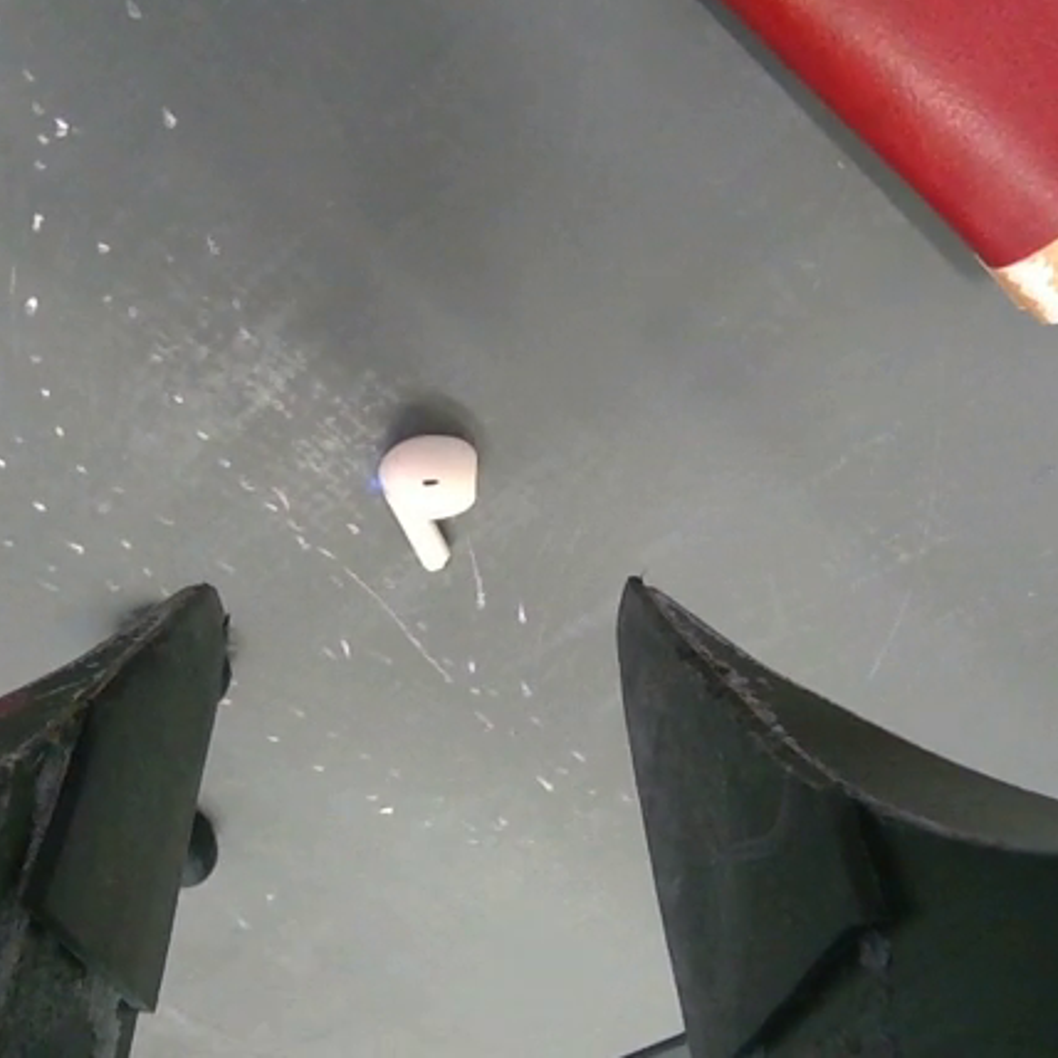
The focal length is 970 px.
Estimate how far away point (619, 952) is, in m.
0.274
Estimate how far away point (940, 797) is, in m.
0.072
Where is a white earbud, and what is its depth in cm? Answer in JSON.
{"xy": [431, 470], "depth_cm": 17.1}
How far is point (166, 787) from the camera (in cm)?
11.6
